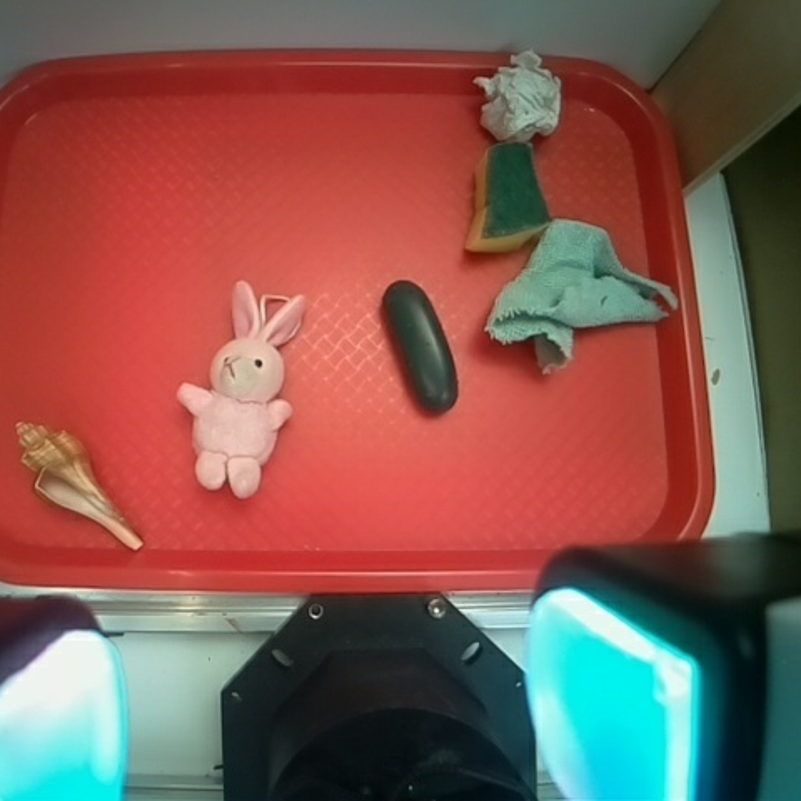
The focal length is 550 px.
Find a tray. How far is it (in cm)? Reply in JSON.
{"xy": [124, 186], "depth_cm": 30.8}
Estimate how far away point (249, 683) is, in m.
0.255
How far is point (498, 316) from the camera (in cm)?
28.0
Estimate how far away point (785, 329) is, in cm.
28.9
